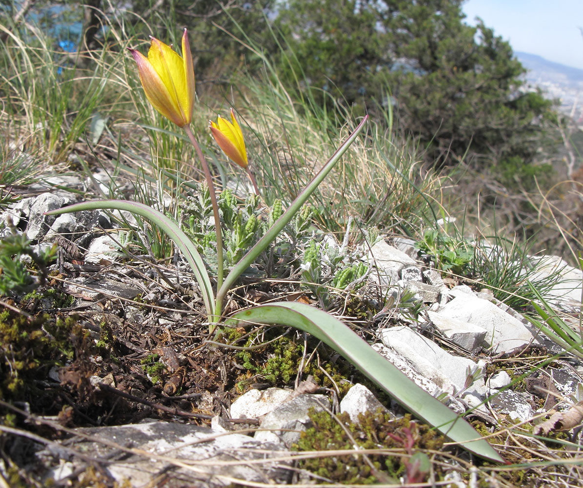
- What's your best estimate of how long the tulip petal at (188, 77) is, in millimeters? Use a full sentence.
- The estimate for the length of the tulip petal at (188, 77) is 38mm.
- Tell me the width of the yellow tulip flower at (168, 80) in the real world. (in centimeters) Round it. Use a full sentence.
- The span of the yellow tulip flower at (168, 80) from edge to edge is 2cm.
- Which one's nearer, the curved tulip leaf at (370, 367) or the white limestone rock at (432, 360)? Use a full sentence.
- Comparing the curved tulip leaf at (370, 367) with the white limestone rock at (432, 360), the nearer to the camera is the curved tulip leaf.
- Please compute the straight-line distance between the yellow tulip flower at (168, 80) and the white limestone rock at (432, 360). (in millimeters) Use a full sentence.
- The yellow tulip flower at (168, 80) and the white limestone rock at (432, 360) are 176mm apart.
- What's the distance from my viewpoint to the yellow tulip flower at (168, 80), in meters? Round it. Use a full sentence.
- In camera coordinates, the yellow tulip flower at (168, 80) has a depth of 0.24m.
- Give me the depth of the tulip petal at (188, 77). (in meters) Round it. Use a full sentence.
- The depth of the tulip petal at (188, 77) is 0.24m.
